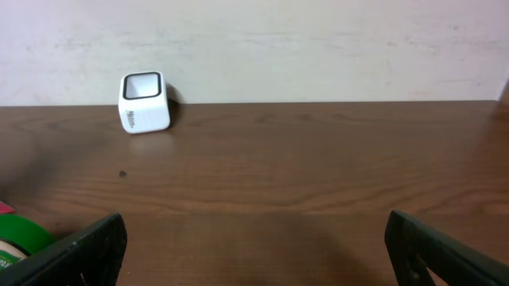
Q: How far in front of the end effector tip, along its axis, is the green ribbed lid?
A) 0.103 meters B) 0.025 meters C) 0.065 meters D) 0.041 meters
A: A
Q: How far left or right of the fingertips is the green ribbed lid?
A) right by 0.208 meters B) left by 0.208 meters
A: B
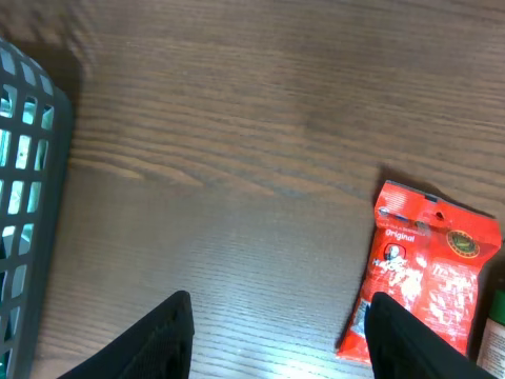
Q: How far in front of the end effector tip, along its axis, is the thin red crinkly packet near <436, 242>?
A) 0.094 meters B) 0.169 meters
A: B
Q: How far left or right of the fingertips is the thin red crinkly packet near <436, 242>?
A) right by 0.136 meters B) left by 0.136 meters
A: A
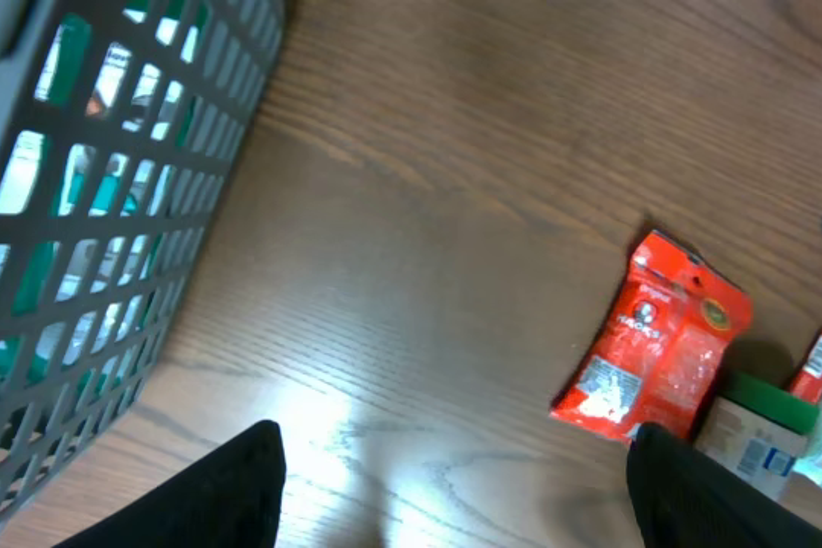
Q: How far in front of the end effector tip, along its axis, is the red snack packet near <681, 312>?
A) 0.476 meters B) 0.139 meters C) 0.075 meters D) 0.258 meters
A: D
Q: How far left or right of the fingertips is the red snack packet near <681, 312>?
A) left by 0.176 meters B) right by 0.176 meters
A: B
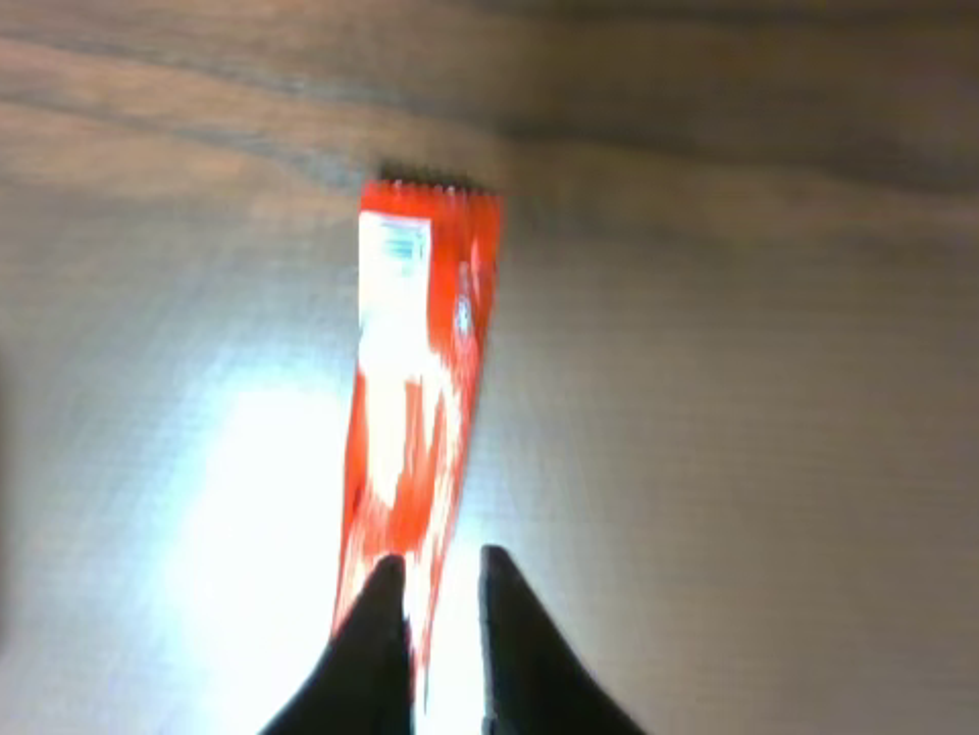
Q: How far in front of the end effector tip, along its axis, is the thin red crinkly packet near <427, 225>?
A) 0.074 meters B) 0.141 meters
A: A
